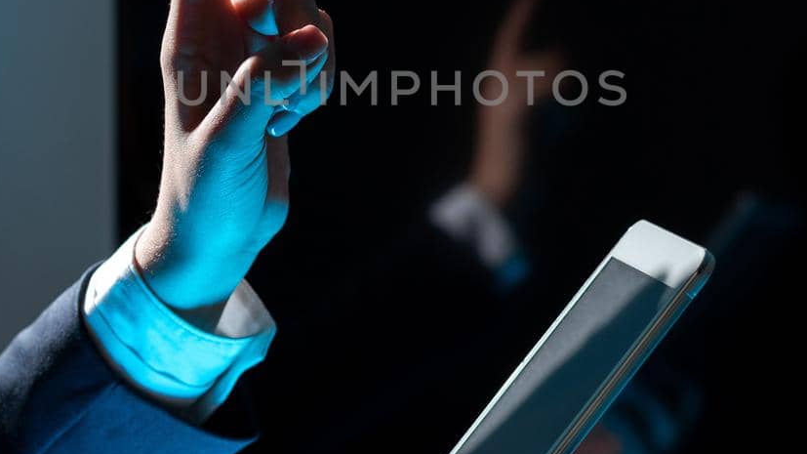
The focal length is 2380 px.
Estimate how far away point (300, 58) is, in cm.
98.8
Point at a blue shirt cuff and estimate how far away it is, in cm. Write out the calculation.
Position in the image: (172, 338)
Opposite edges: (83, 298), (249, 369)
Size in the image = √((249 - 83)² + (369 - 298)²) = 181 px
True size ≈ 8.0 cm
Distance from the camera = focal length × true size / size in the image = 2380 × 8.0 / 181 = 105.2 cm
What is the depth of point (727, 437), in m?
1.370
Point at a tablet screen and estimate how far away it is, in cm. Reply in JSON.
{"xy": [520, 429], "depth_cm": 92.8}
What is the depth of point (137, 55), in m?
1.437
